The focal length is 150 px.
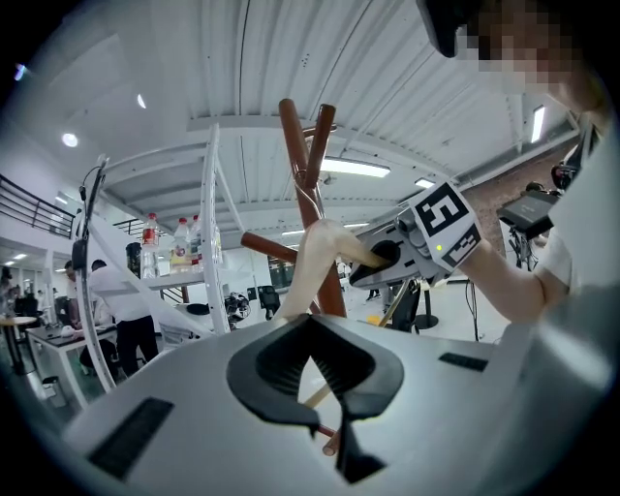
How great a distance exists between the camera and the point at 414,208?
0.516 feet

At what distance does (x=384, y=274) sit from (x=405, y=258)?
3.7cm

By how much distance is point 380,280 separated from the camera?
19.1 centimetres

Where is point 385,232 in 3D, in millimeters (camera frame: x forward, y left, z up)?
(204, -111, 21)

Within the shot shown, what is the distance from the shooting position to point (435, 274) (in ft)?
0.48

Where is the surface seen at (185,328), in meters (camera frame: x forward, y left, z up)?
(0.654, 0.752, -0.502)

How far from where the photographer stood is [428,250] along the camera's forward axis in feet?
0.49

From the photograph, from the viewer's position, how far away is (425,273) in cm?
15.3

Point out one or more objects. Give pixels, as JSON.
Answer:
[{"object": "rack", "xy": [300, 164]}, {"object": "hanger", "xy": [315, 261]}]

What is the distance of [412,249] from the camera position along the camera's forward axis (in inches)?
6.75

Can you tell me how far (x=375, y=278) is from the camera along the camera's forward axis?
0.644ft

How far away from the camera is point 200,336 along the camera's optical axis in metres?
0.69
